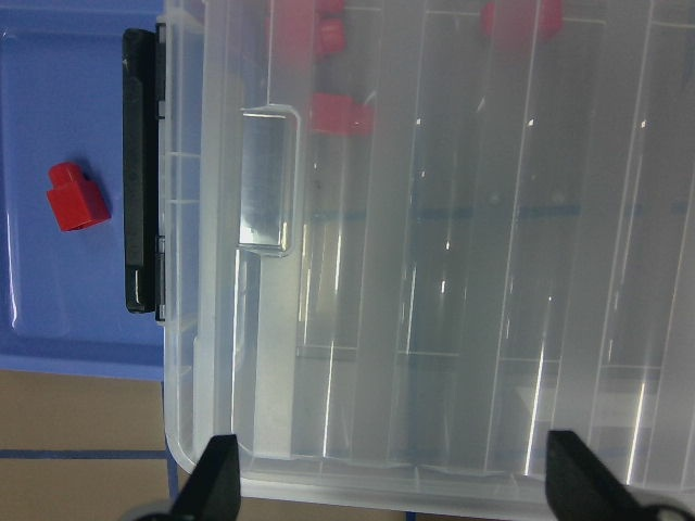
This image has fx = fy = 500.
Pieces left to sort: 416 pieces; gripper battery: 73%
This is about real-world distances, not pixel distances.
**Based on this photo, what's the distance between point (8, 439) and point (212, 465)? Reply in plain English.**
That's roughly 503 mm.

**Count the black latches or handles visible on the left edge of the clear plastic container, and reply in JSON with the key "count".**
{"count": 1}

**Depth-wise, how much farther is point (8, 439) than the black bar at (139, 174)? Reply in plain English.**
Approximately 197 mm.

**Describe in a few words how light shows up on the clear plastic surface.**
Bright streaks and small glints

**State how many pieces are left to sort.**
416 pieces

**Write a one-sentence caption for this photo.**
A clear plastic container with a black latch sits beside a blue tray, with small red pieces in view.

